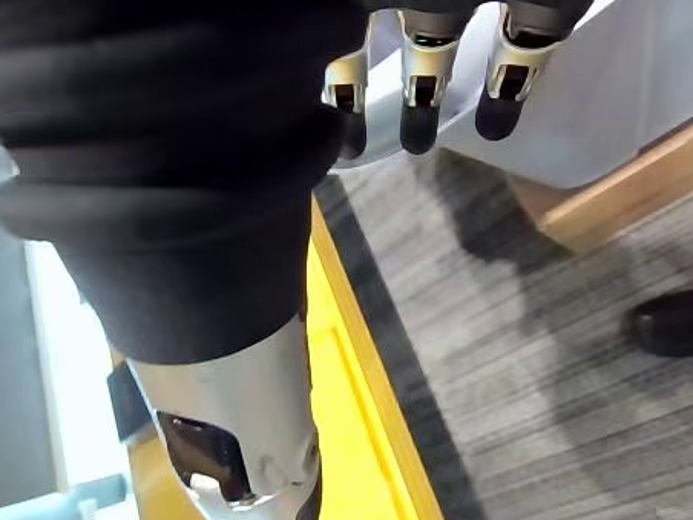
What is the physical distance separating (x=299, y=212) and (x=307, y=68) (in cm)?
1.9

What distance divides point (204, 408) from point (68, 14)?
0.050m

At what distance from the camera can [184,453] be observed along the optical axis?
72 millimetres

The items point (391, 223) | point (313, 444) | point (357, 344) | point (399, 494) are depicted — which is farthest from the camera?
point (391, 223)

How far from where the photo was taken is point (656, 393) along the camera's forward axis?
1.745ft

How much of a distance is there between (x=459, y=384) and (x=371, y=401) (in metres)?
0.208

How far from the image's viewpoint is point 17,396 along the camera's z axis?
0.955 meters

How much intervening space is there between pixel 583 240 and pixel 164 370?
55.4 cm

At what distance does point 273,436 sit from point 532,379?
60.4 centimetres

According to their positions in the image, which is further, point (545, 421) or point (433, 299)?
point (433, 299)

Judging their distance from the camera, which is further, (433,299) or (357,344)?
(433,299)

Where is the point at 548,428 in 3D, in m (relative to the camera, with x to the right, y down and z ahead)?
(0.254, 0.212, 0.592)

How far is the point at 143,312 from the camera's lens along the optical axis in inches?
2.31

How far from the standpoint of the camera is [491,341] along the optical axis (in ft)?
2.107

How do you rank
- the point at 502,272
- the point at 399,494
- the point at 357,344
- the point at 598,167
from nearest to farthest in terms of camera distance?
the point at 598,167, the point at 399,494, the point at 357,344, the point at 502,272

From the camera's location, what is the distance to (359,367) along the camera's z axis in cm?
51.6

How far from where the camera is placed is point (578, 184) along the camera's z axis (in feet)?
1.347

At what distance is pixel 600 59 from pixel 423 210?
0.479m

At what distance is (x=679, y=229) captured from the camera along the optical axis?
533 millimetres

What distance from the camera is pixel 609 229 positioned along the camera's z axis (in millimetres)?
533

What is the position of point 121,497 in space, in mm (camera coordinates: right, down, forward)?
(-481, 509, 1014)

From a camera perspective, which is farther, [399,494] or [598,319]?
[598,319]

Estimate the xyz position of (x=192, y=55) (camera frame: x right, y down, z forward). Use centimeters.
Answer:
(-1.5, -1.9, 4.4)
